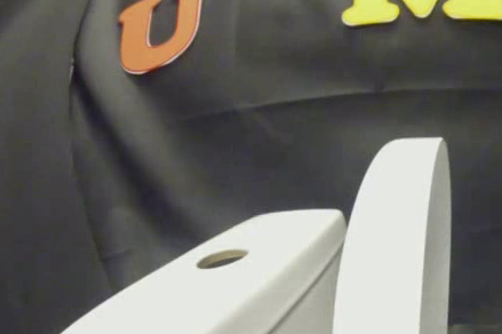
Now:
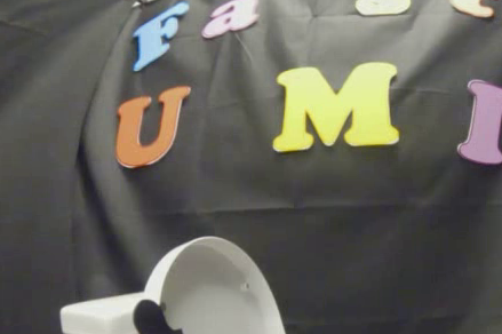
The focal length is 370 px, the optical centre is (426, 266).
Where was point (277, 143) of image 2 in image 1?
[348, 16]
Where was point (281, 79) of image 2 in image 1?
out of view
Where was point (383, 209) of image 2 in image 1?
[492, 96]
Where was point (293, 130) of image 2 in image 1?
[369, 1]
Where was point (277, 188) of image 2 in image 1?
[349, 70]
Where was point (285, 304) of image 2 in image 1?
hidden
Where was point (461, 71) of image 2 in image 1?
out of view
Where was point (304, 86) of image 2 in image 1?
out of view
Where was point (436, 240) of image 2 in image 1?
out of view
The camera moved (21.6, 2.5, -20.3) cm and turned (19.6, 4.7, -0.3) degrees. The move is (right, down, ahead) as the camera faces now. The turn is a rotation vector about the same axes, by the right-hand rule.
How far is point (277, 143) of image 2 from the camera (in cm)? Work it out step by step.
Match in image 1: (348, 16)
Lens distortion: too large to triangulate
Depth: about 100.9 cm
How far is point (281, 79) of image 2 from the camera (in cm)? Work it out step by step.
Match in image 1: out of view, so can't triangulate
Depth: about 96.8 cm
